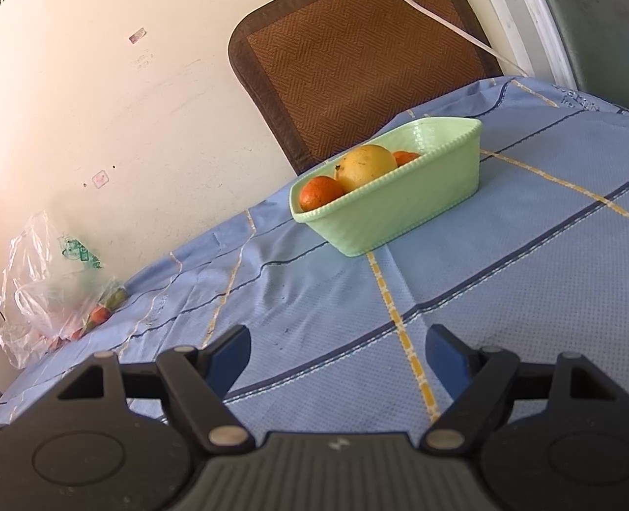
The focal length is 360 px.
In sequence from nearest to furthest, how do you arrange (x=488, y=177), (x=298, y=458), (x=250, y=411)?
(x=298, y=458)
(x=250, y=411)
(x=488, y=177)

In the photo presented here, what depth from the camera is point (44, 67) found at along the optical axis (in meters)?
0.483

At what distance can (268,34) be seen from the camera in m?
0.470

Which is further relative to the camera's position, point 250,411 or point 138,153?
point 138,153

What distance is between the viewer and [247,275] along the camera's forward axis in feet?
1.275

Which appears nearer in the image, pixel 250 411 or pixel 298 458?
pixel 298 458

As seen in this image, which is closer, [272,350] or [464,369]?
[464,369]

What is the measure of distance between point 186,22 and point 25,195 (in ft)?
1.579

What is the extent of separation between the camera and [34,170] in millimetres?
566

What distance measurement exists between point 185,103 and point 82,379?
563 mm

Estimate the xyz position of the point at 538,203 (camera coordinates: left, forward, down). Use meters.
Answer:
(-0.158, 0.223, -0.036)

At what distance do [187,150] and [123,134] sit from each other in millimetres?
127

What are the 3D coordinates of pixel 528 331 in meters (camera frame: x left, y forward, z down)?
(-0.100, 0.149, 0.037)

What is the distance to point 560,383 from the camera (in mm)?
65

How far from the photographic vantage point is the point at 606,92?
357mm

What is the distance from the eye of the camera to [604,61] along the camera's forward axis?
0.325 m

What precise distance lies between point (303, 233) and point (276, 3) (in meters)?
0.356

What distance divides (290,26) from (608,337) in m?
0.537

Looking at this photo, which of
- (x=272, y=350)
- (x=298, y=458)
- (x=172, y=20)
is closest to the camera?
(x=298, y=458)

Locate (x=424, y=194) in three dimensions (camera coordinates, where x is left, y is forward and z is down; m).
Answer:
(-0.084, 0.270, -0.046)

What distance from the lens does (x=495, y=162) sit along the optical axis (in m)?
0.314

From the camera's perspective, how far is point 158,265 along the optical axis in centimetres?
62.8

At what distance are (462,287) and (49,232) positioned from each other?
71.5 centimetres
